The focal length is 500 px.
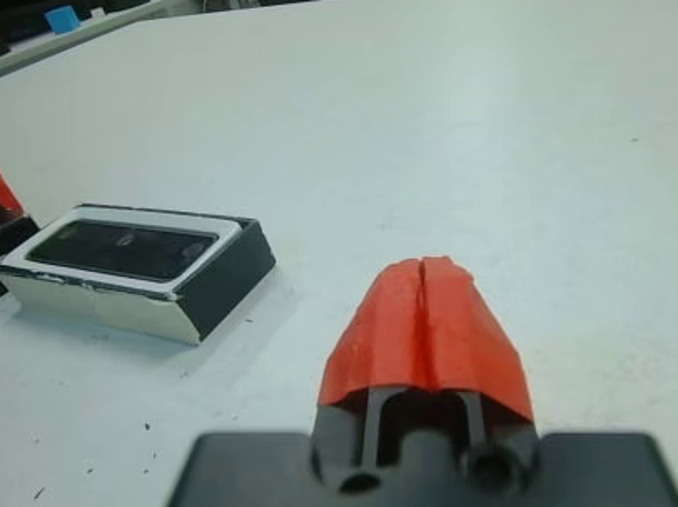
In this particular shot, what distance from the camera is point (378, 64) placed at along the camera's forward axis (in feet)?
1.349

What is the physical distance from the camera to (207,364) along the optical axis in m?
0.173

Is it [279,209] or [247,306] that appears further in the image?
[279,209]

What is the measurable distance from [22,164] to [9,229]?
0.614 ft

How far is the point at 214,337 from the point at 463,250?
3.79 inches

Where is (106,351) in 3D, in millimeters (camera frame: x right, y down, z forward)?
(-84, 36, 195)

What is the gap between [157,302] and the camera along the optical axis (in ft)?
0.587

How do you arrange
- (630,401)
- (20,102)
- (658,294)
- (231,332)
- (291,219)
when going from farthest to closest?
(20,102)
(291,219)
(231,332)
(658,294)
(630,401)

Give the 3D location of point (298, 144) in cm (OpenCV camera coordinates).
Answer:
(-2.3, -6.5, 31.8)

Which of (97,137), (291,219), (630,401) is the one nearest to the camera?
(630,401)

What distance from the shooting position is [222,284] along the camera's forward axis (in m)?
0.190

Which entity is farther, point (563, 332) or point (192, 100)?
point (192, 100)

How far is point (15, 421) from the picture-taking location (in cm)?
17.5

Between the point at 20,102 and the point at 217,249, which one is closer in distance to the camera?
the point at 217,249

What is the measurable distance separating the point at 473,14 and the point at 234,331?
16.47 inches

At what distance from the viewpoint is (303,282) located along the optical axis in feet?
0.648

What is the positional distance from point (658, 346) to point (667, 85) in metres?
0.200

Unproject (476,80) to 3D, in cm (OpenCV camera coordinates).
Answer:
(9.1, -11.3, 33.3)

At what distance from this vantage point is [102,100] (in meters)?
0.511

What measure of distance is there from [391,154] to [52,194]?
0.218m

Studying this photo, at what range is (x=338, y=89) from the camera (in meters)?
0.385

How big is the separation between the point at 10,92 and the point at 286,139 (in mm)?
480

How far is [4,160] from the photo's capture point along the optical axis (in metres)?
0.434
